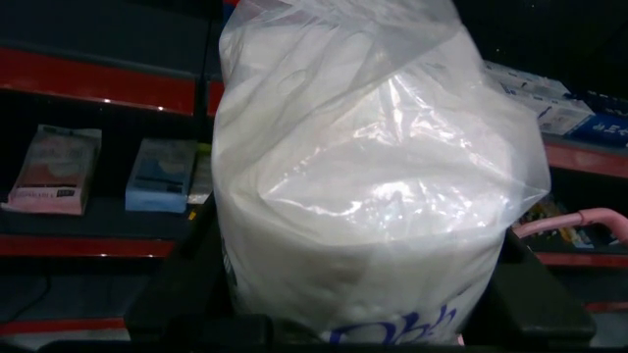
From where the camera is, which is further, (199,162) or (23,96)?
(199,162)

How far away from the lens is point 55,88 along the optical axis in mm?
331

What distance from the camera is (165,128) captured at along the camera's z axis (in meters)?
0.753

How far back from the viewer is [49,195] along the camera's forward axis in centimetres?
61.9

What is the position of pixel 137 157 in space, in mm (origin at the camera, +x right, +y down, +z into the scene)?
(-383, -38, 710)

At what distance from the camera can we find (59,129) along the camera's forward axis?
0.705m

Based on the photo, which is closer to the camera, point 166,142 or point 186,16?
point 186,16

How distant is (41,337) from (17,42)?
0.886 m

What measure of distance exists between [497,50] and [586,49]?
0.714 feet

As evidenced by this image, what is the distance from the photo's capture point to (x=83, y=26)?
357 mm

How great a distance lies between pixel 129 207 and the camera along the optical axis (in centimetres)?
67.1

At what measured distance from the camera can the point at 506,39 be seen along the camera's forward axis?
72.0 cm

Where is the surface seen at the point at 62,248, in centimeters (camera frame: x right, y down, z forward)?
(-48.2, 14.3, 62.1)

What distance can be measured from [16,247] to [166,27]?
532 millimetres

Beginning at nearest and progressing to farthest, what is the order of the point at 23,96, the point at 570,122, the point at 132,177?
the point at 23,96 < the point at 570,122 < the point at 132,177

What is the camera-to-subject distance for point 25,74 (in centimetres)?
32.2

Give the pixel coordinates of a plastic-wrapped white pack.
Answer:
(373, 167)

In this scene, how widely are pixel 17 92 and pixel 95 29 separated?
10.3cm
